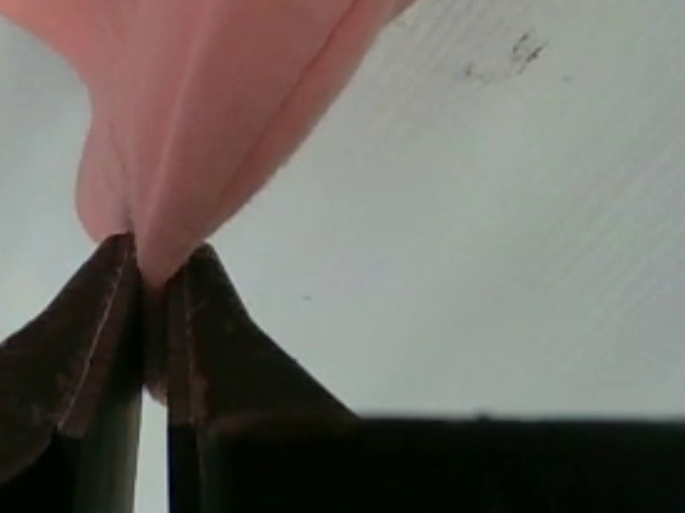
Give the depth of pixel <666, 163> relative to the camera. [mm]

about 234 millimeters

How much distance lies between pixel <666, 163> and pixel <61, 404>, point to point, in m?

about 0.183 meters

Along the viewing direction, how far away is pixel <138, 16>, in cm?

about 19.7 centimeters

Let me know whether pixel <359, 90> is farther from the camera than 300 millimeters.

no

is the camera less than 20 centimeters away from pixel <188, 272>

yes

